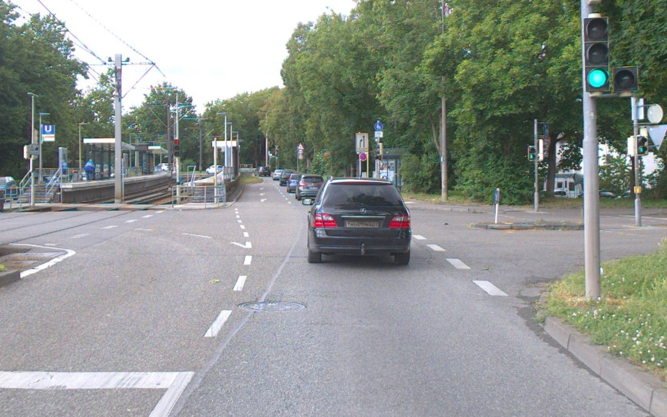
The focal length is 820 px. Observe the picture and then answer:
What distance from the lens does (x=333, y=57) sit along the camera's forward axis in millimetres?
67522

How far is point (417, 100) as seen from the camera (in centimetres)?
4423

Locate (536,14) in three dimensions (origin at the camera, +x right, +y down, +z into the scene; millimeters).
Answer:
(9035, -8209, 36112)

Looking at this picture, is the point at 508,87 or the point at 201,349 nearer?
the point at 201,349

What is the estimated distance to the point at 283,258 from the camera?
15.2 meters

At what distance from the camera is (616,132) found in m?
42.9

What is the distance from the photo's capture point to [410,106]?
45.0 meters

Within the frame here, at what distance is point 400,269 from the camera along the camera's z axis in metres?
13.8

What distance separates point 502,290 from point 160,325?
513 centimetres

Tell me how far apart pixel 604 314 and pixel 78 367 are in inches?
187

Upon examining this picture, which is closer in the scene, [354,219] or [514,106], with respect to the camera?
[354,219]

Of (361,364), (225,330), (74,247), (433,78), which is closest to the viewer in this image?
(361,364)

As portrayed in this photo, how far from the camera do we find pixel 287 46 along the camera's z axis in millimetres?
69051

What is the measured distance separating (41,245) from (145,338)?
31.7 feet

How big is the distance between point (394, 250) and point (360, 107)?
158 feet

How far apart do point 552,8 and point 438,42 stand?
5331 millimetres

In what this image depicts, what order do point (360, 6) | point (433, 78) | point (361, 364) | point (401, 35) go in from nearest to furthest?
point (361, 364) < point (433, 78) < point (401, 35) < point (360, 6)

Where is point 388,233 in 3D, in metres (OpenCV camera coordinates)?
(0.87, 0.38, 13.07)

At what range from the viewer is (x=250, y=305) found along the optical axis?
32.5ft

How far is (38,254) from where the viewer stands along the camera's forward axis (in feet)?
49.7

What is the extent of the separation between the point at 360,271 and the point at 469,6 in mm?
30367

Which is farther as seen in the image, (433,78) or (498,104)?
(433,78)

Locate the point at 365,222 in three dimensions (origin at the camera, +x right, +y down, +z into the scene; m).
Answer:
(0.51, 0.21, 13.11)
